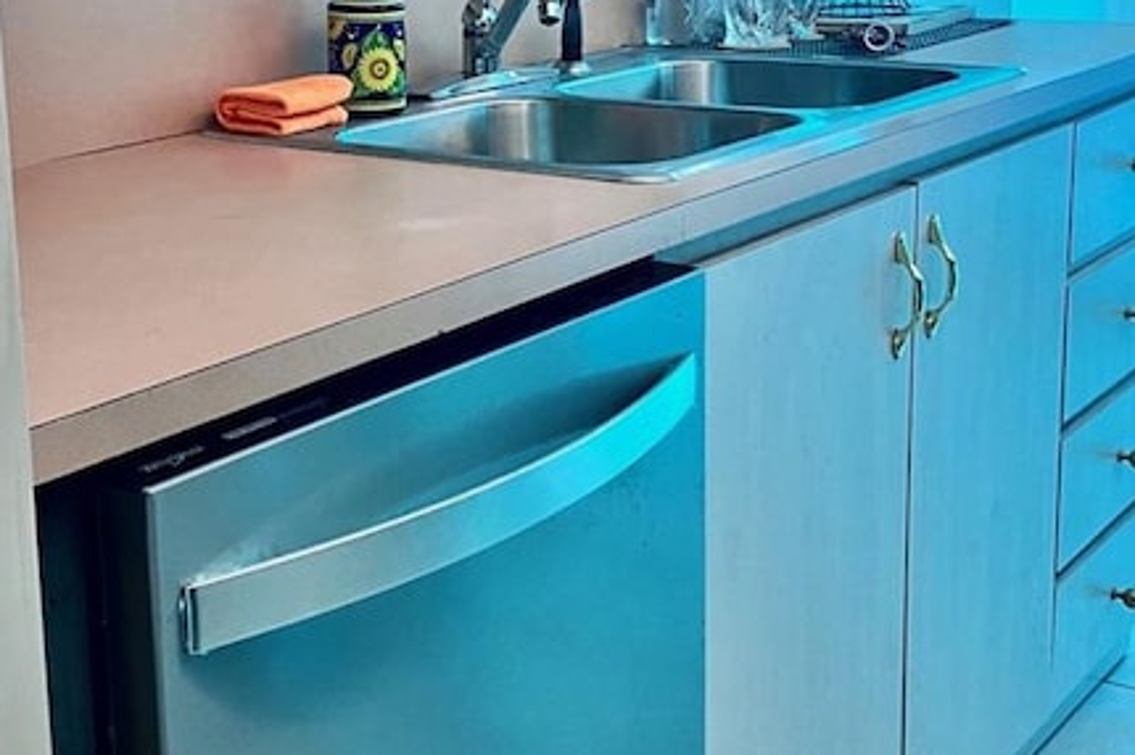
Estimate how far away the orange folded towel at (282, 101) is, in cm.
171.6
